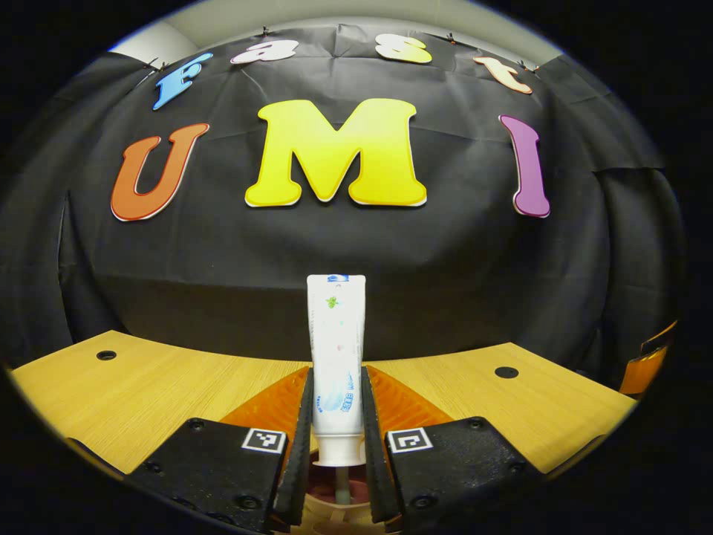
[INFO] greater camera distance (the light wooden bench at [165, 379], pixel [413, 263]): pixel [413, 263]
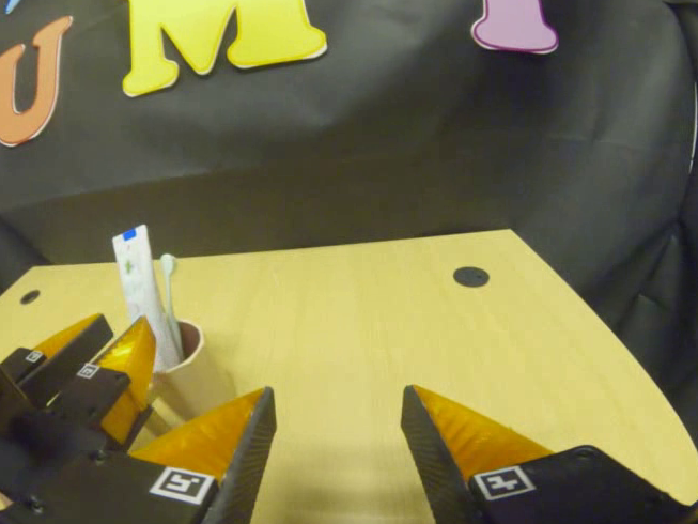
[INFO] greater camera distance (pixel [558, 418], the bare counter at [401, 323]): the bare counter at [401, 323]
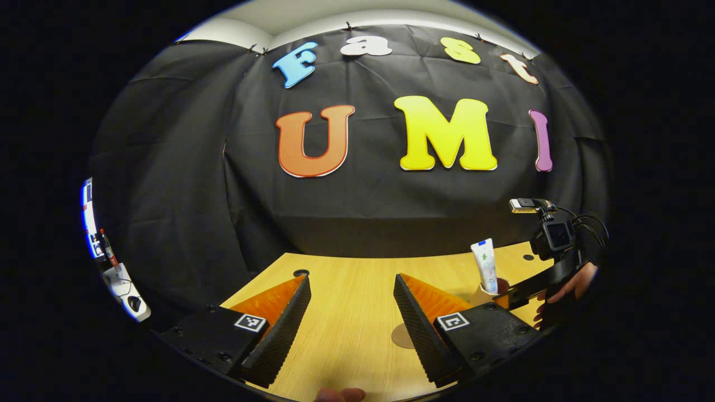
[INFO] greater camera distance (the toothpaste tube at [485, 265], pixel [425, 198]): pixel [425, 198]
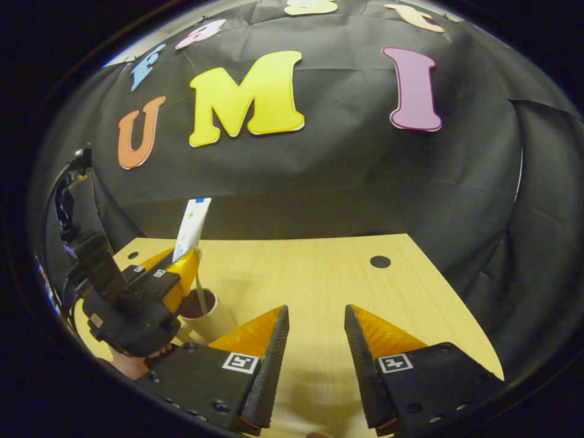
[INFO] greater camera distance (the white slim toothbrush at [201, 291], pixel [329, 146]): pixel [329, 146]
